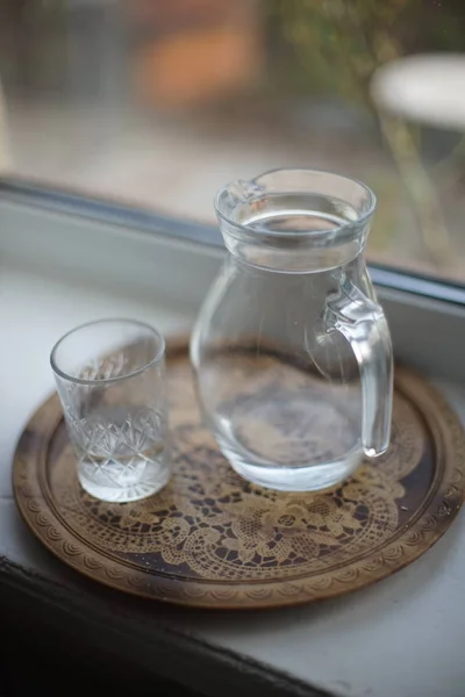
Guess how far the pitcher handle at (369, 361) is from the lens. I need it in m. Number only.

0.768

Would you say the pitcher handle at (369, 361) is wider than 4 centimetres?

No

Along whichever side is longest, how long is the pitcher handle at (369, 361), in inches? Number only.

4.3

